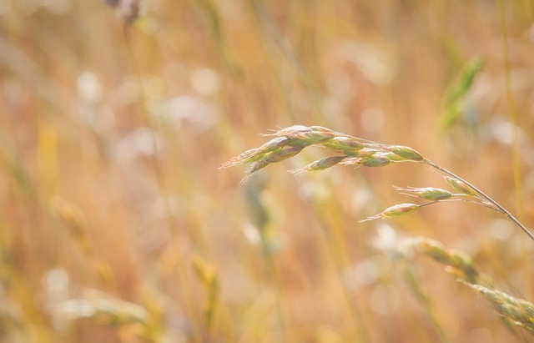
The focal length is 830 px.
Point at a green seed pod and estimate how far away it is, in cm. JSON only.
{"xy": [426, 193], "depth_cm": 25.8}
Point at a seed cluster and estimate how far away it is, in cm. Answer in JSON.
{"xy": [355, 158], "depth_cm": 25.3}
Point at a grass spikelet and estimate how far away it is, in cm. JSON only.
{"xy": [447, 258], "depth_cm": 30.5}
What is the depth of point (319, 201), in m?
0.411
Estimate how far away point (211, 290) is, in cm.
36.0
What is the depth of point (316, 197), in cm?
41.1
